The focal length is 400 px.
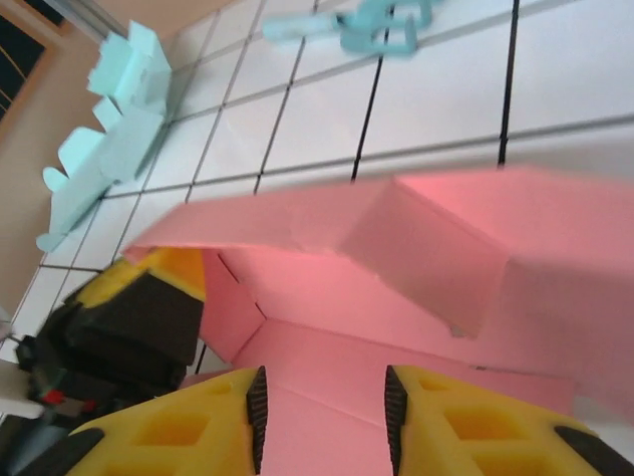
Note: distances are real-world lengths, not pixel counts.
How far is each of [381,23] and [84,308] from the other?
1.009ft

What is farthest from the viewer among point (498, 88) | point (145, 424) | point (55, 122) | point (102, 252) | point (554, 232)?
point (55, 122)

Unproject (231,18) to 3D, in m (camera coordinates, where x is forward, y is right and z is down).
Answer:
(0.533, -0.116, -0.296)

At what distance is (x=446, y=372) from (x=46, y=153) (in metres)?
0.699

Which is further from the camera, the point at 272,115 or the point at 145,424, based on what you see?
the point at 272,115

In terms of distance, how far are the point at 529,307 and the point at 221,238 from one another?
11.6 centimetres

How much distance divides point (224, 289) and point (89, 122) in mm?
599

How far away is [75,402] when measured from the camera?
0.164 m

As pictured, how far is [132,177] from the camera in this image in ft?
1.603

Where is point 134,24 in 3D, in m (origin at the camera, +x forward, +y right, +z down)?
(0.561, -0.259, -0.303)

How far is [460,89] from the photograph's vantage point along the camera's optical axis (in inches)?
10.38

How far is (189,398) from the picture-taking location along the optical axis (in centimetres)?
7.3

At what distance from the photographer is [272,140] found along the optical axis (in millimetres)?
364

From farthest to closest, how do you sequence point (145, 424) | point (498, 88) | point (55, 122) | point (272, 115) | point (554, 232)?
point (55, 122) → point (272, 115) → point (498, 88) → point (554, 232) → point (145, 424)

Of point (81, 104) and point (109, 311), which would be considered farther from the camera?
point (81, 104)

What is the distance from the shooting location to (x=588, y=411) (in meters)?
0.159

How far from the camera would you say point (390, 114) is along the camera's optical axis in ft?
0.954

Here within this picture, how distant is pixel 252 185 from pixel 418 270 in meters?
0.256

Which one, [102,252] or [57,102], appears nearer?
[102,252]

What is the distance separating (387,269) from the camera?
115 mm

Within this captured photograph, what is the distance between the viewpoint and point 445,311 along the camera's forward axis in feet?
0.378

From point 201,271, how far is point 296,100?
209 millimetres

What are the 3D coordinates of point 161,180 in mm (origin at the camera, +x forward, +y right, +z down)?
(454, -179, -66)
